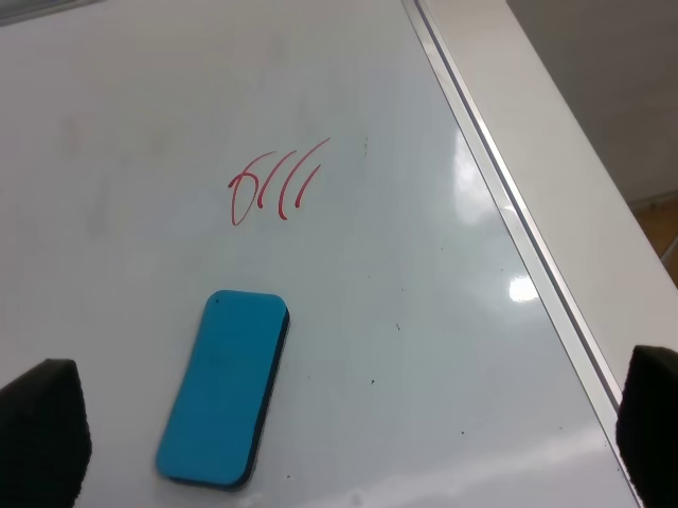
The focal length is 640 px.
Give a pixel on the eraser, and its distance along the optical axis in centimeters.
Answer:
(225, 386), 37.5 centimeters

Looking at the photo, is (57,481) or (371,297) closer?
(57,481)

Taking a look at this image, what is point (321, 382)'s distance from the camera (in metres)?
0.38

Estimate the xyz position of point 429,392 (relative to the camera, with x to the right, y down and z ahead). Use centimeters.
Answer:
(5.3, 7.6, 36.4)

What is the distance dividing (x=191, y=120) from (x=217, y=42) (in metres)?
0.11

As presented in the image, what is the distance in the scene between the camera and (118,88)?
580 mm

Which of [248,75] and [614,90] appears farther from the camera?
[614,90]

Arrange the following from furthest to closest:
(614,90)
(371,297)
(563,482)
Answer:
(614,90) → (371,297) → (563,482)

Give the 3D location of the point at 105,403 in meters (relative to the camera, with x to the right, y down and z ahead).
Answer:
(-0.140, 0.088, 0.388)

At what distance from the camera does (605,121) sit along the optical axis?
954mm

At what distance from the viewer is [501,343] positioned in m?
0.38

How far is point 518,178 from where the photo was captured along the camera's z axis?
1.488 feet

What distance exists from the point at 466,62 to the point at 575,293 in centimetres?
23.9

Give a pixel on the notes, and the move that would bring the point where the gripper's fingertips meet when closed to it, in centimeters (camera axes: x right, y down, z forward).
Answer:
(277,185), offset (-5.0, -8.5, 36.1)

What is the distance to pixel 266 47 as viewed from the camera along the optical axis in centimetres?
58.9

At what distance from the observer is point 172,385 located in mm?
389

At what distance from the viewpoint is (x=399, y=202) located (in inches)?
17.86

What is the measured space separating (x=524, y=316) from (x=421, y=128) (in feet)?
0.59

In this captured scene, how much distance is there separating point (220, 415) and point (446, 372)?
132mm
